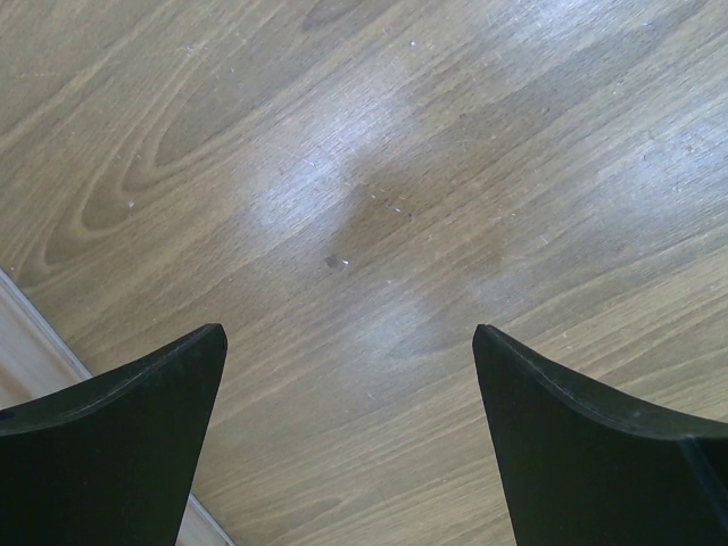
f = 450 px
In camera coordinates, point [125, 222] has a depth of 9 in.
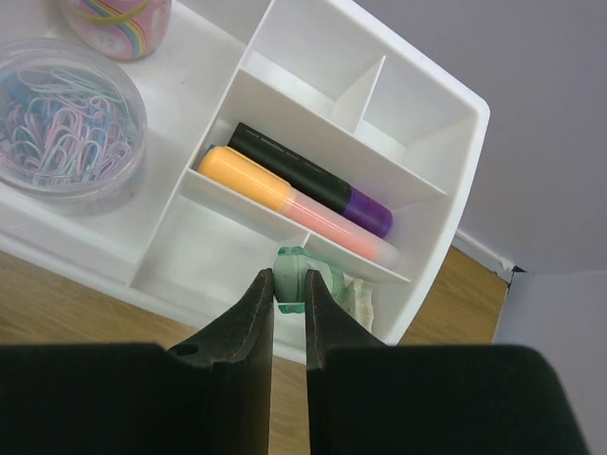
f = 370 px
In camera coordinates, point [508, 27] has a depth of 11 in.
